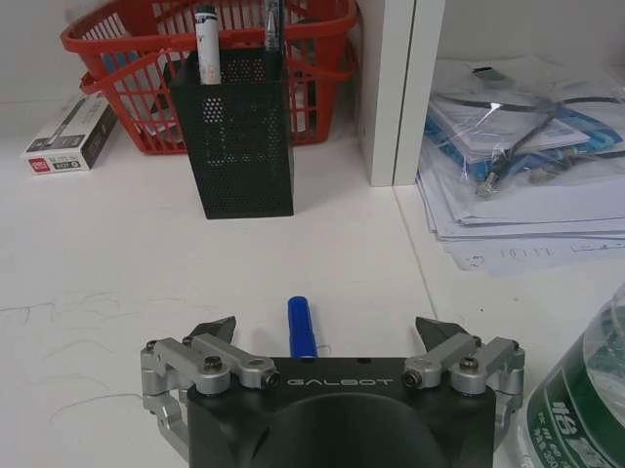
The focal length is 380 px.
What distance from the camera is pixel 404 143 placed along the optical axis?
304 mm

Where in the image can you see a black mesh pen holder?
(239, 133)

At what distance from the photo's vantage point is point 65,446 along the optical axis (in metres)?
0.189

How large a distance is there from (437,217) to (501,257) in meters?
0.053

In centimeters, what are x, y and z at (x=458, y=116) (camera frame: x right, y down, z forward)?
(12.5, -10.1, 31.7)

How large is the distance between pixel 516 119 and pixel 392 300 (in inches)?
7.77

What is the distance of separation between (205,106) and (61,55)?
357mm

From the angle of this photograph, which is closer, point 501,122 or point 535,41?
point 501,122

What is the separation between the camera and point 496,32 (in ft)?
1.550

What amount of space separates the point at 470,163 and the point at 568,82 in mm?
217

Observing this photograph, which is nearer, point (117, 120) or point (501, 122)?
point (501, 122)

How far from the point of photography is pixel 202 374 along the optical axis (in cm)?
11.7

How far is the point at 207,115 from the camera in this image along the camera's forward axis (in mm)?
250

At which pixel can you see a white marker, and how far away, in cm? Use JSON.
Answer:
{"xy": [206, 44], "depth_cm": 27.4}

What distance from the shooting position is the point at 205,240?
0.966 feet

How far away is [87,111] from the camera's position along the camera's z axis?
16.56 inches

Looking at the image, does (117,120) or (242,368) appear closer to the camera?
(242,368)

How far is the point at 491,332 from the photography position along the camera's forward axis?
0.224 meters

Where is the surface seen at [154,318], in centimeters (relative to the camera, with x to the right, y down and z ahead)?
(-9.8, 5.2, 24.3)
